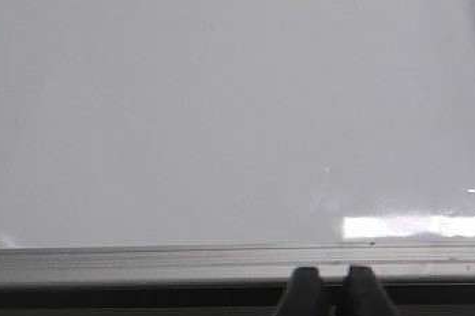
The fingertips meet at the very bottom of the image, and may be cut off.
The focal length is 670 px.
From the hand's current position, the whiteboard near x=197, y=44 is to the left.
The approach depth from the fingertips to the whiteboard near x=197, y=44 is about 0.259 metres.
